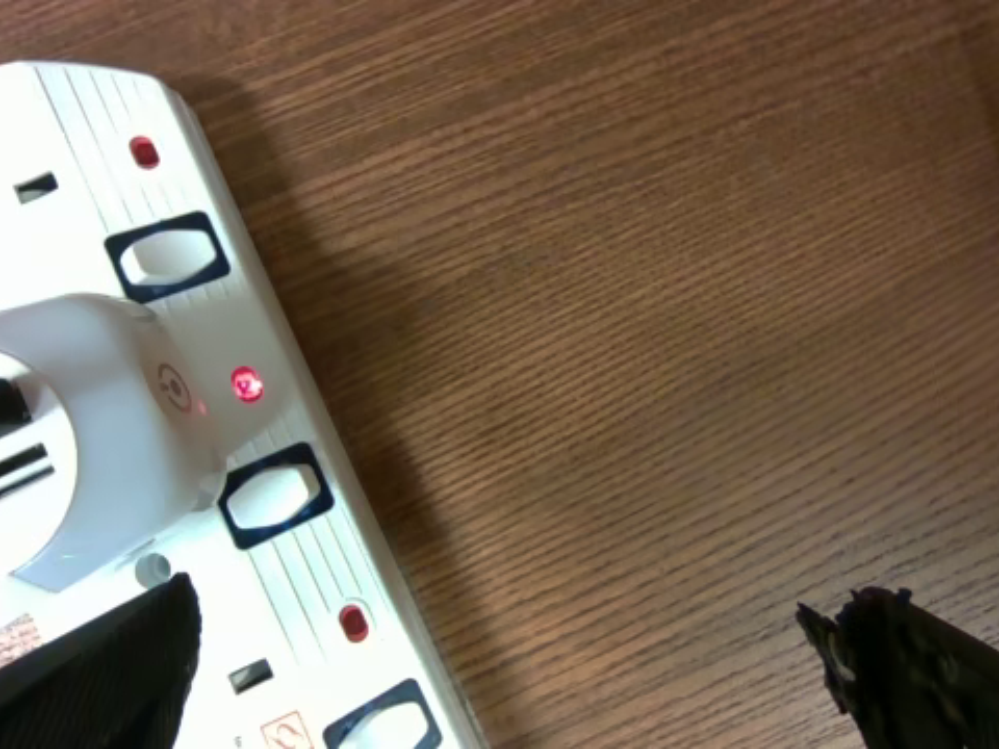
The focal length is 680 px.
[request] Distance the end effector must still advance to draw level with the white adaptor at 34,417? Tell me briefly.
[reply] Roughly 1.8 cm ahead of the tips.
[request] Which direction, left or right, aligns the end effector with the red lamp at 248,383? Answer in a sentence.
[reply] It's left for the red lamp at 248,383.
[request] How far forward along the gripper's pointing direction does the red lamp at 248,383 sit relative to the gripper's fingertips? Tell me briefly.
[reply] Looks like 5.4 cm.
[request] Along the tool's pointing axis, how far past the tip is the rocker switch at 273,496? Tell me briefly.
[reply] About 4.3 cm.
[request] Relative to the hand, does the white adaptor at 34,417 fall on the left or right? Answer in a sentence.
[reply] I'm going with left.
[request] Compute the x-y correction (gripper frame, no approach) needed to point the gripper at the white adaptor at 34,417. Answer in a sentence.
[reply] Go 7.5 cm to the left and 2.2 cm up.
